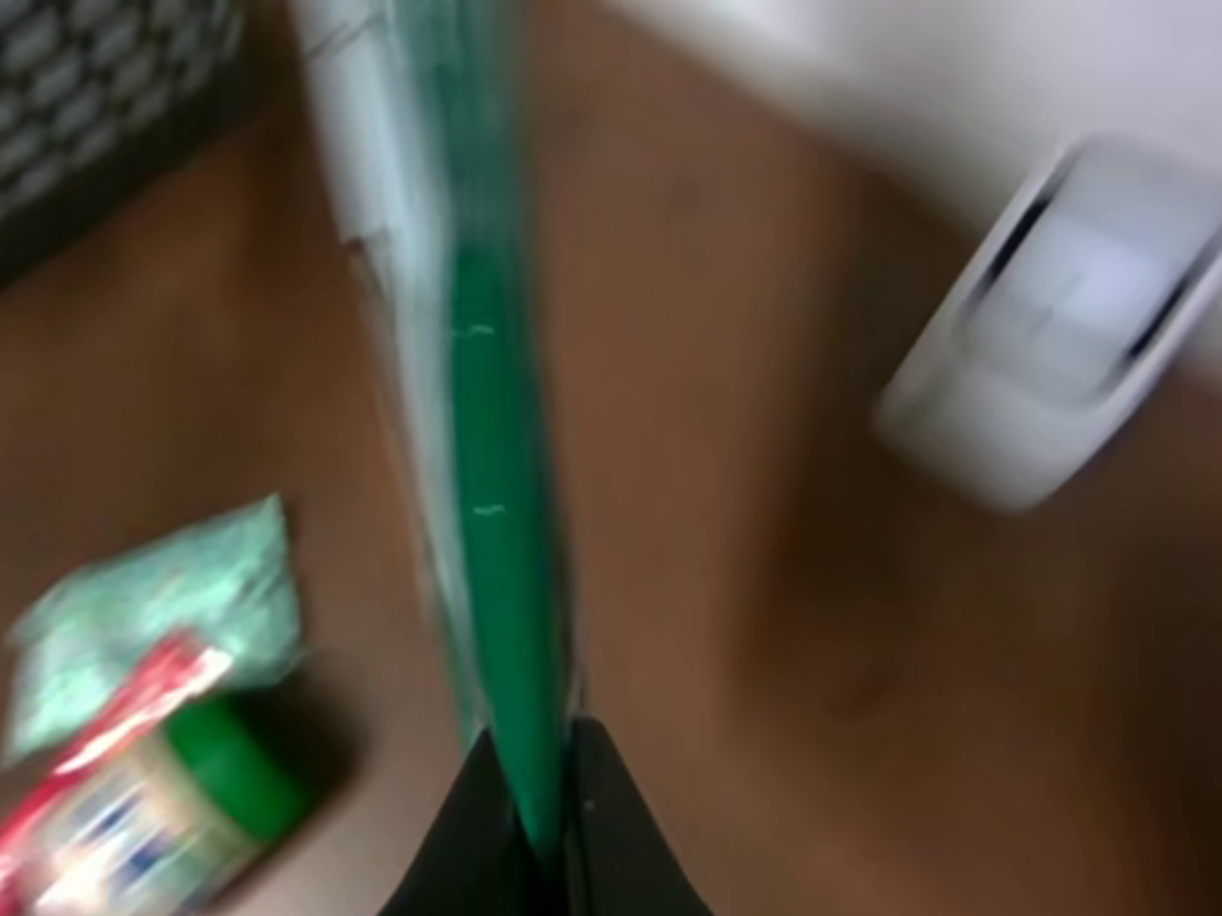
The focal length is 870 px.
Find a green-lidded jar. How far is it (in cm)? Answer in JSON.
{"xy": [194, 801], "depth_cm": 32.2}
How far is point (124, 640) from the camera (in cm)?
38.1
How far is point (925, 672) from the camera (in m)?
0.38
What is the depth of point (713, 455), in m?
0.43
